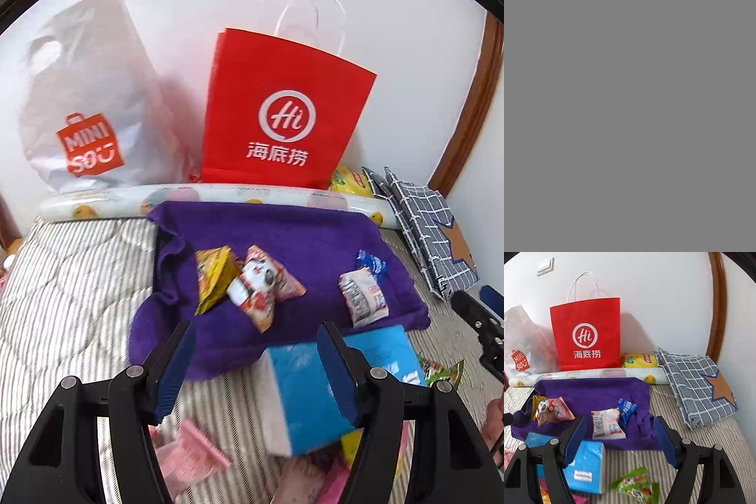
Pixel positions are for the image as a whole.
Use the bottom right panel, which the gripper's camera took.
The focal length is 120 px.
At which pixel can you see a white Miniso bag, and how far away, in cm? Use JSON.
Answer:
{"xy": [523, 345], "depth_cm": 27.3}

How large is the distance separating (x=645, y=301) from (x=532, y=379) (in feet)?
1.73

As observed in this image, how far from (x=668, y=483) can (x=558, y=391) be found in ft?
1.26

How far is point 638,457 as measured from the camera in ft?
0.64

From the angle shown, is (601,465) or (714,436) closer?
(601,465)

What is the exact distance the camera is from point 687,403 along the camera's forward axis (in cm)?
26.9

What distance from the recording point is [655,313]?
436 millimetres

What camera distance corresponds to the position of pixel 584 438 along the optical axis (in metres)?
0.21

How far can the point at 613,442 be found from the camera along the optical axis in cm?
18.6

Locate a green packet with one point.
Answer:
(636, 483)

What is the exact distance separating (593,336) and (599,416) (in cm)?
23.9

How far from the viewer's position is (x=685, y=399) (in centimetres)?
27.5

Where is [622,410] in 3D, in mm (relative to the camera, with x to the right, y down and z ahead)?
(-17, 73, 267)

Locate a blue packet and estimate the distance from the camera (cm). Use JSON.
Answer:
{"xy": [626, 409], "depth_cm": 26.7}

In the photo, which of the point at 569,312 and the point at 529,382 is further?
the point at 529,382

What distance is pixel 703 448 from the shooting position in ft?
0.21

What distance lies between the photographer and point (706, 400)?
300 mm

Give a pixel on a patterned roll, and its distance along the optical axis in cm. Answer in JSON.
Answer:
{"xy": [587, 376], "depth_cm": 35.1}

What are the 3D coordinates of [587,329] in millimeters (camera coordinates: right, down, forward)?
(-126, -151, 329)

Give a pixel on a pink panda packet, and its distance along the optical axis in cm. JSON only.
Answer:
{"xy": [552, 411], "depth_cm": 21.4}

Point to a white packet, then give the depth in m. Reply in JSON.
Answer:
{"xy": [606, 424], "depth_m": 0.226}

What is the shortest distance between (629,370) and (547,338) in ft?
1.33
